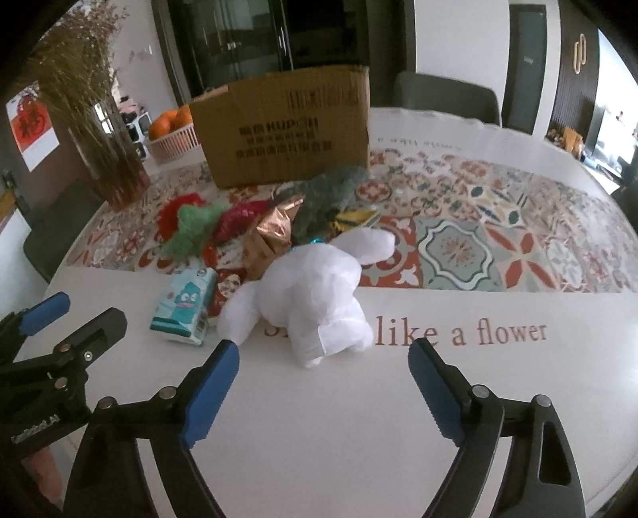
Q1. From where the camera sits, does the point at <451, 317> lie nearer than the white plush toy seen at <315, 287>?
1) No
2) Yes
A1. 1)

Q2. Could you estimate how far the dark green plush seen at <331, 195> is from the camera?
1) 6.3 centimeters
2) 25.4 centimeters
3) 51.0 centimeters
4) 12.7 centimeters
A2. 2)

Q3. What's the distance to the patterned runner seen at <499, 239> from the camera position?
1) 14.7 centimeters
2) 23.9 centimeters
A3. 2)

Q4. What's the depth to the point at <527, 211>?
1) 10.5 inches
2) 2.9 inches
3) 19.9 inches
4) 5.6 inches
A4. 1)

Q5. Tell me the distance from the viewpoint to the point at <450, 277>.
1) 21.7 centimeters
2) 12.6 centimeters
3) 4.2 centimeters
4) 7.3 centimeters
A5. 1)

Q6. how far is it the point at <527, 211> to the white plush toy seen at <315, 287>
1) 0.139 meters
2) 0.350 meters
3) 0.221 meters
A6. 2)

